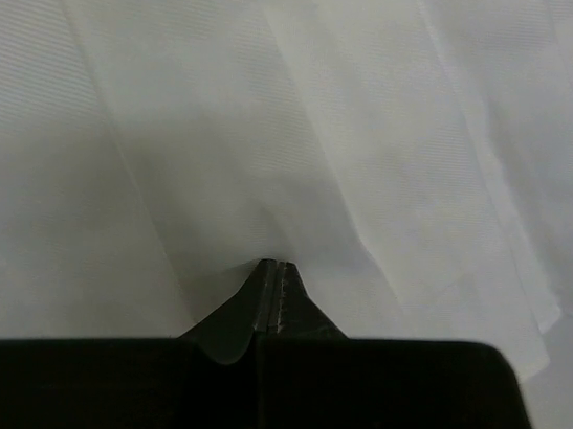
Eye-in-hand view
The spot at pixel (45, 123) and the fabric at (384, 127): which one is nearer to the camera?
spot at pixel (45, 123)
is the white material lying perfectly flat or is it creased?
It's creased, with long folds or ridges running diagonally.
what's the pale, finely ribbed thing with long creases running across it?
a white cloth
What's the z-distance of the spot at pixel (491, 267) from the camera in cm? Roughly is fine. Just the number.
18
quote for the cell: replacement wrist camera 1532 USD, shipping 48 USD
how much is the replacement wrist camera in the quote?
1532 USD
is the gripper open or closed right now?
It looks closed, with the fingertips together.
